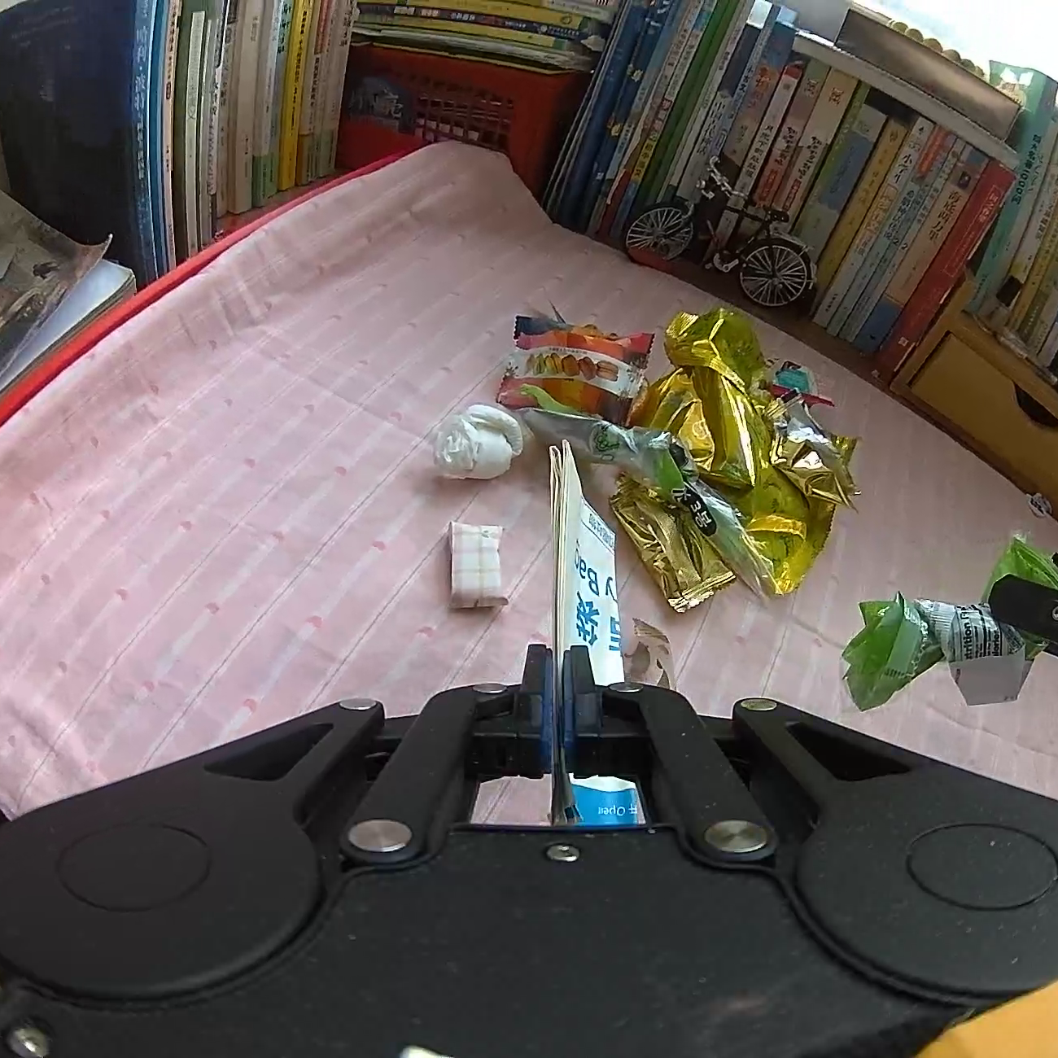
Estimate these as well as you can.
Prompt: How wide is the white tissue wad, for grasping purposes in inches? Number only.
Response: 1.8

Prompt: Tell me the width of the small checked packet at <474, 566> in the real world. Use inches. Number only.
Response: 0.9

Prompt: Checking: how far is the white tissue wad from my camera right now in inches? Number only.
Response: 11.7

Prompt: Is the orange snack packet at <579, 367> or the small checked packet at <474, 566> the nearer one?
Response: small checked packet

Prompt: What depth would a depth sensor at the camera report for the pink cloth in inches? Number only.
Response: 10.7

